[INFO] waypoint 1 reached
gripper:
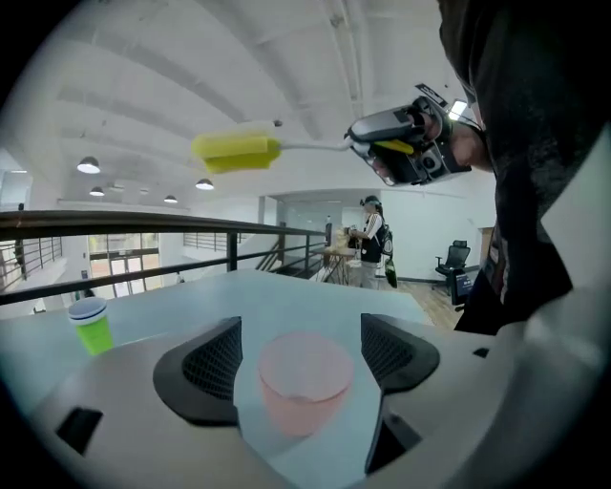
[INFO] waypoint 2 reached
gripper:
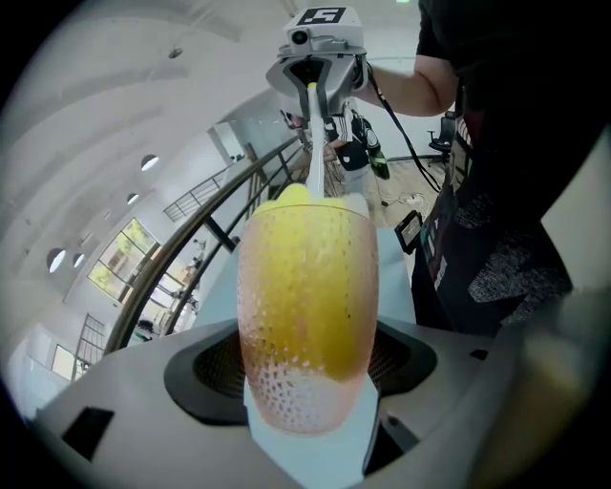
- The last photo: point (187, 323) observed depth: 3.69 m
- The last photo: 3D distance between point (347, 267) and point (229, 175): 3.35 m
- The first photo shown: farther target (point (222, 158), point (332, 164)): point (332, 164)
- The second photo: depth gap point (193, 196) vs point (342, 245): 4.26 m
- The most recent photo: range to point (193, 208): 4.75 m
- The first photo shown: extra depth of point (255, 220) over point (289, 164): 0.66 m
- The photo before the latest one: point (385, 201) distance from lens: 3.11 m
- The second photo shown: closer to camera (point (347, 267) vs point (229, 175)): point (347, 267)
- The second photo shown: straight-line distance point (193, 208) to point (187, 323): 4.21 m
